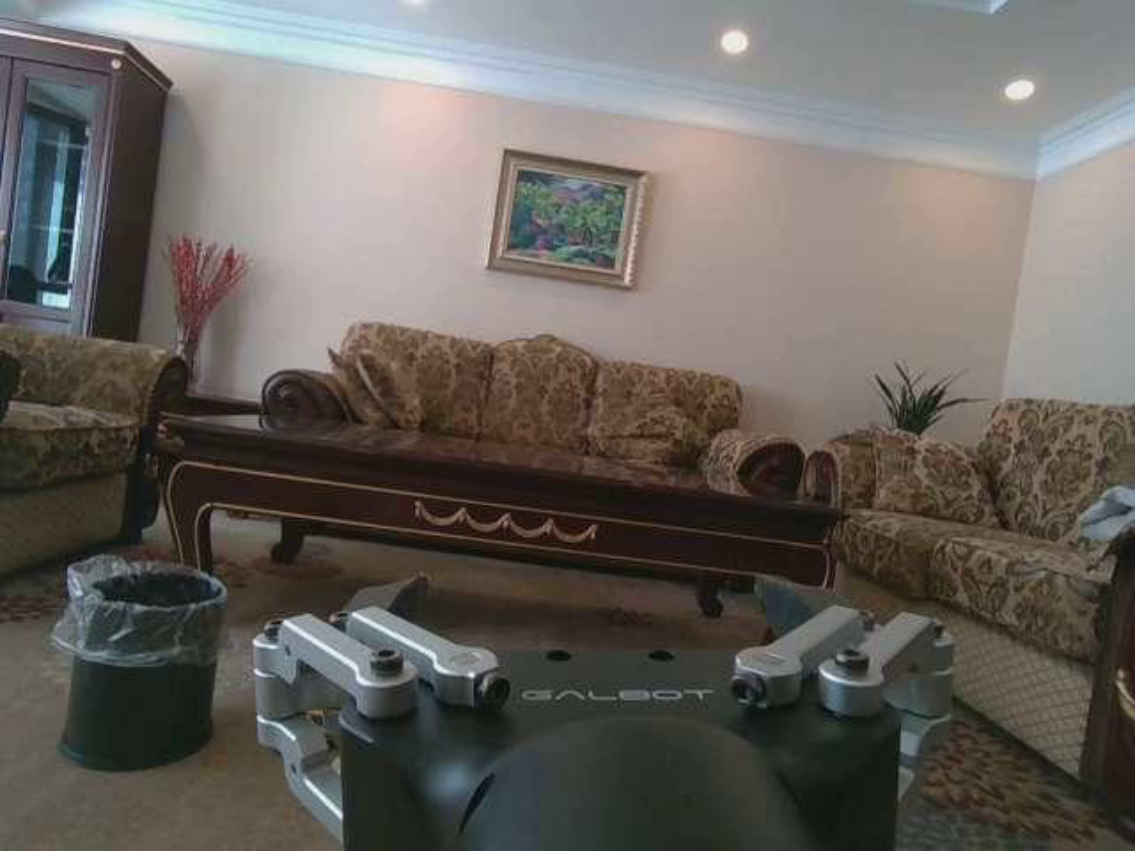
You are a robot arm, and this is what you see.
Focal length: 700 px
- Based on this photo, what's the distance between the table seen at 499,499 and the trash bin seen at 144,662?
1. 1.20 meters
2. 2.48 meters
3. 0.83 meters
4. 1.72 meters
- 3.
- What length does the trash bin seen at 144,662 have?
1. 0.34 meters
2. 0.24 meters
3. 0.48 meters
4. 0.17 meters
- 1.
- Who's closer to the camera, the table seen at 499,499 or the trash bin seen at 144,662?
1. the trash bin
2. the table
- 1.
